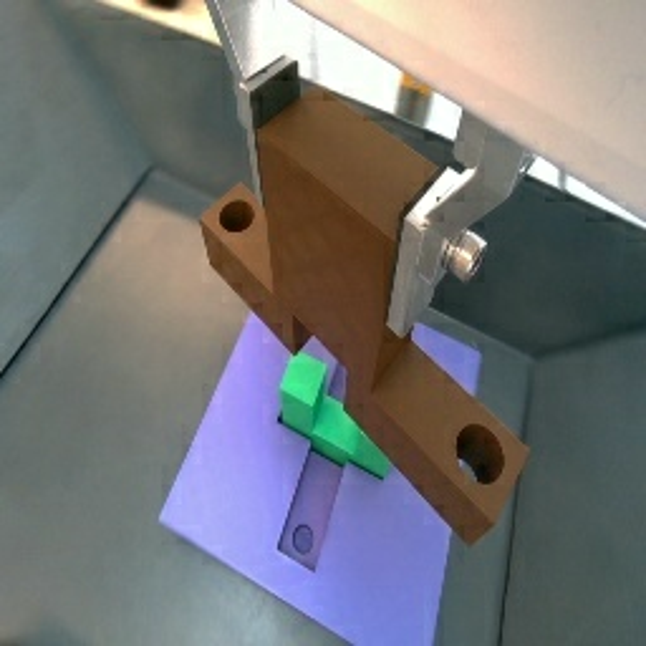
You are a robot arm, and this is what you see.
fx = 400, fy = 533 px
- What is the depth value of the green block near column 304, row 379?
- 32.0 cm
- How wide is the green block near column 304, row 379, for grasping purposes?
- 3.2 cm
